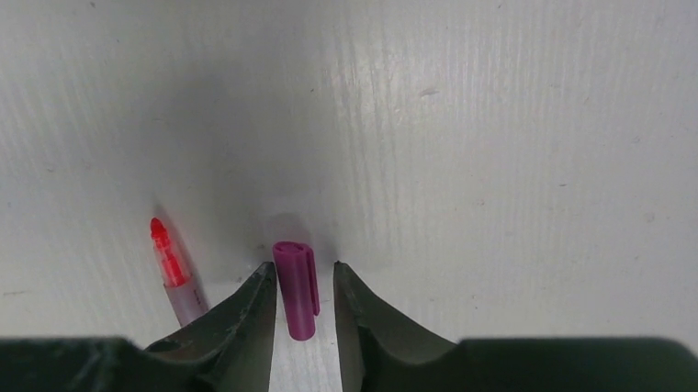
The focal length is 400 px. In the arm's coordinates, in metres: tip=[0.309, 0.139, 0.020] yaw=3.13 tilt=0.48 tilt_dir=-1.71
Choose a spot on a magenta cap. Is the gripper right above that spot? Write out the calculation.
Magenta cap: at (296, 292)
Going straight down, the gripper lands at: (305, 271)
Error right in the image ≈ -0.004 m
Error up in the image ≈ -0.008 m
Image right, in the arm's axes = (cos(yaw), sin(yaw)) = (cos(3.13), sin(3.13)) = (-1.000, 0.012)
Image up, in the arm's axes = (-sin(yaw), cos(yaw)) = (-0.012, -1.000)
Move = error right × image right + error up × image up = -0.004 × (-1.000, 0.012) + (-0.008) × (-0.012, -1.000) = (0.004, 0.008) m
Goal = tip + move = (0.309, 0.139) + (0.004, 0.008) = (0.313, 0.147) m
Distance to move = √(0.004² + 0.008²) = 0.009 m
Lined up (within 0.02 m)? 0.009 < 0.02, so yes
